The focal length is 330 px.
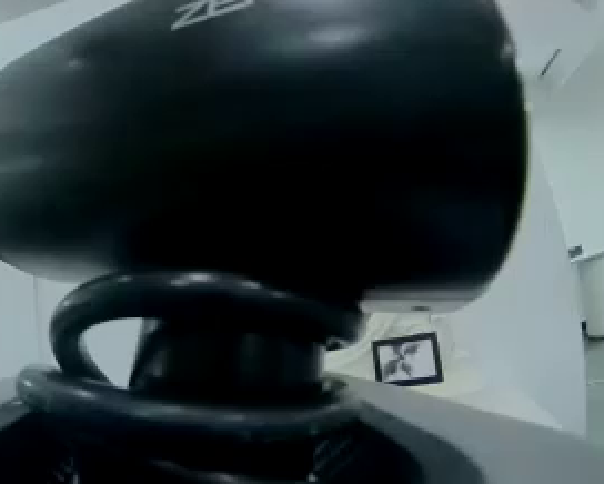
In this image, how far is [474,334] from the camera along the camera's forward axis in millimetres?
865

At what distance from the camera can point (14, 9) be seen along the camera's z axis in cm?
299.2

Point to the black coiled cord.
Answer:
[198,416]

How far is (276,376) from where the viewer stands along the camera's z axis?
3.12 inches

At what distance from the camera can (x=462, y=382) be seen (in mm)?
822

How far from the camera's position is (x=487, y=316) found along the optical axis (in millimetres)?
867

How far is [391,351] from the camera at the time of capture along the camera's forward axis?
845mm
